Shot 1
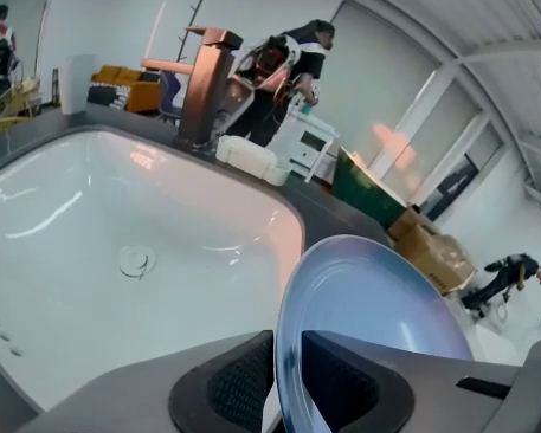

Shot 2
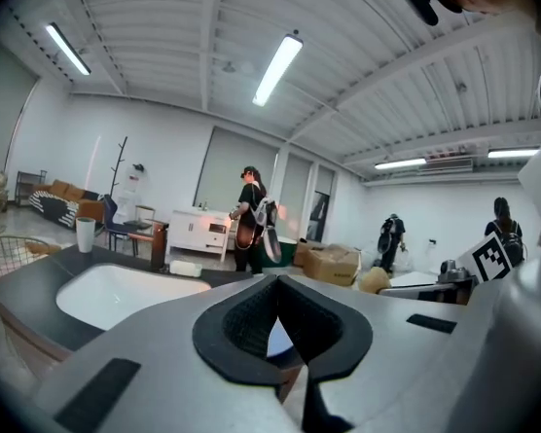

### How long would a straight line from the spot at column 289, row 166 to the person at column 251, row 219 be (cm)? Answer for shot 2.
219.6

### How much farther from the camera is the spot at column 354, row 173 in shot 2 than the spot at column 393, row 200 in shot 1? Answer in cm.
223.8

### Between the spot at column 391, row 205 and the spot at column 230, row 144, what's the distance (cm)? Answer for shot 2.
463.3

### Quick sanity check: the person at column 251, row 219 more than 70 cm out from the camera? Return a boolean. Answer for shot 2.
True

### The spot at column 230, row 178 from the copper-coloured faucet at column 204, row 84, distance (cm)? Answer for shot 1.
14.1

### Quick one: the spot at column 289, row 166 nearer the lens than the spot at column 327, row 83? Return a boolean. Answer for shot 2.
False

